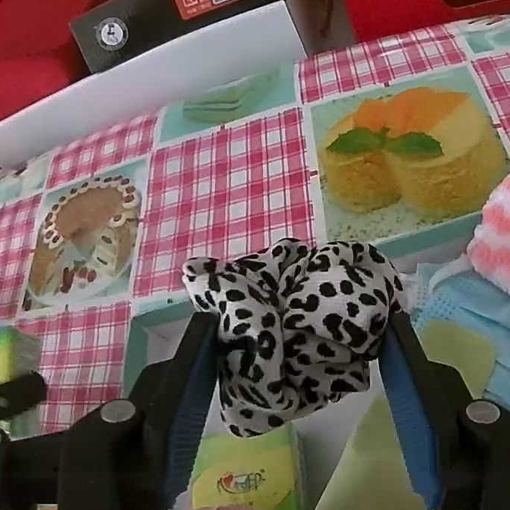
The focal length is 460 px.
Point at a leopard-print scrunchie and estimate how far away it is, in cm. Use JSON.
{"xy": [305, 315], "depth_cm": 11.1}
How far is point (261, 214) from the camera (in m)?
0.286
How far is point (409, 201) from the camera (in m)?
0.257
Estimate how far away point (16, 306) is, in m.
0.319
